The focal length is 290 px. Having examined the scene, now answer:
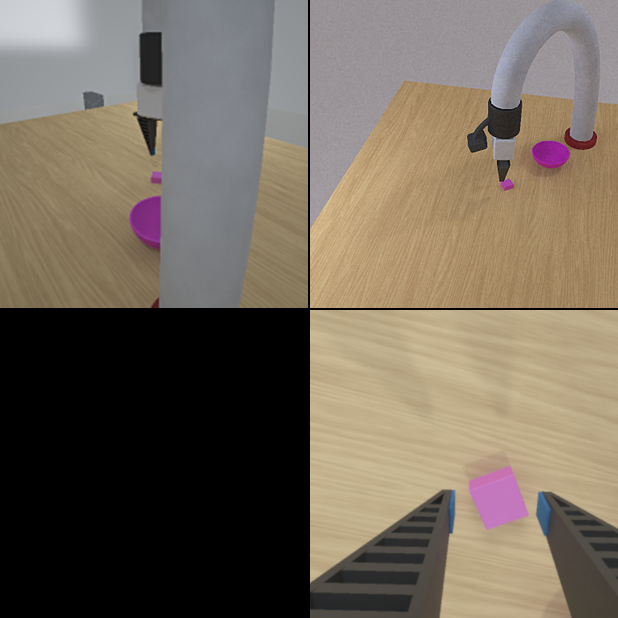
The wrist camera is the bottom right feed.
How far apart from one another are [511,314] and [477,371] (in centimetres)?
3.0

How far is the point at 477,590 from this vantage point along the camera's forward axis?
0.627 ft

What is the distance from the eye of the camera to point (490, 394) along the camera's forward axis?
14.8 cm

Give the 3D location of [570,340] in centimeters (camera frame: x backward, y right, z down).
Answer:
(-13.9, 5.2, -5.9)

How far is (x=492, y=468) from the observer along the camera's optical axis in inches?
6.37

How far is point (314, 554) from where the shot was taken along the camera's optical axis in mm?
182

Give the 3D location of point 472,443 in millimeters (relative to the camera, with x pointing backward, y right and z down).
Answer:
(-157, 5, -11)

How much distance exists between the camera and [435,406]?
150mm

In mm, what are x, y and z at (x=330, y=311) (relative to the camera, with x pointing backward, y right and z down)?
(-136, -62, -71)

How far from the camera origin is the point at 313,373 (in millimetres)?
145

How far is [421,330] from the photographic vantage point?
138mm

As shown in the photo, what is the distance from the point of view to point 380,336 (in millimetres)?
139

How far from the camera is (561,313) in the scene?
13.5cm
